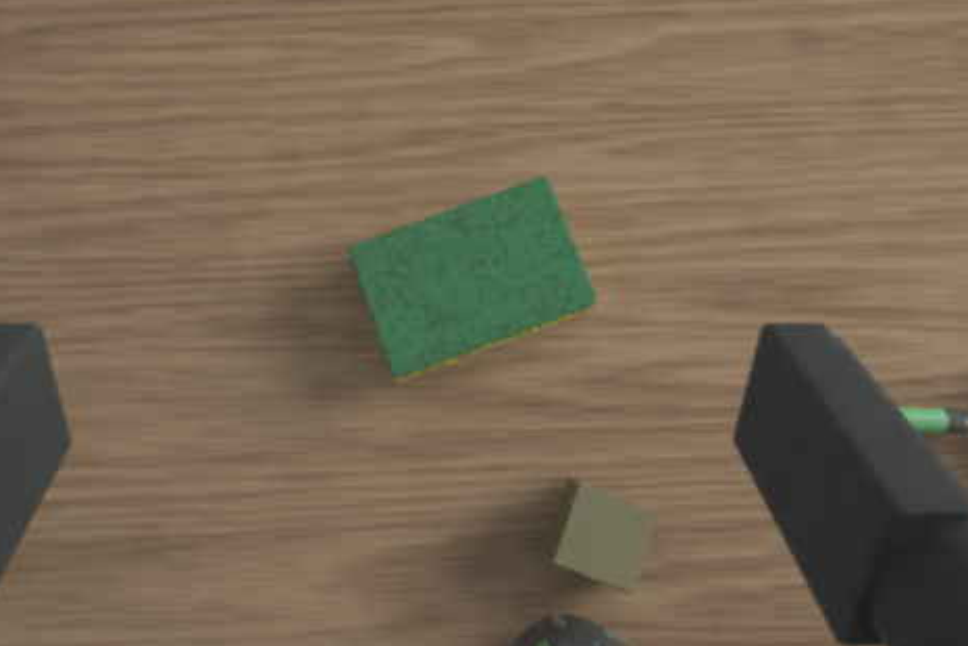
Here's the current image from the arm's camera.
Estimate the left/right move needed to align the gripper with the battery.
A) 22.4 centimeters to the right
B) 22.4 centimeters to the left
A
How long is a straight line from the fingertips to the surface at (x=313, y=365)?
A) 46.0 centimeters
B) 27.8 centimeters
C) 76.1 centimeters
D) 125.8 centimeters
B
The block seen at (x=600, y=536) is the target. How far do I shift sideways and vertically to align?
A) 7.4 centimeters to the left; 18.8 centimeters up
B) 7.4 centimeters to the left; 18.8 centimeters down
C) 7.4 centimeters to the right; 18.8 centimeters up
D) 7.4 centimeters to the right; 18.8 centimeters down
D
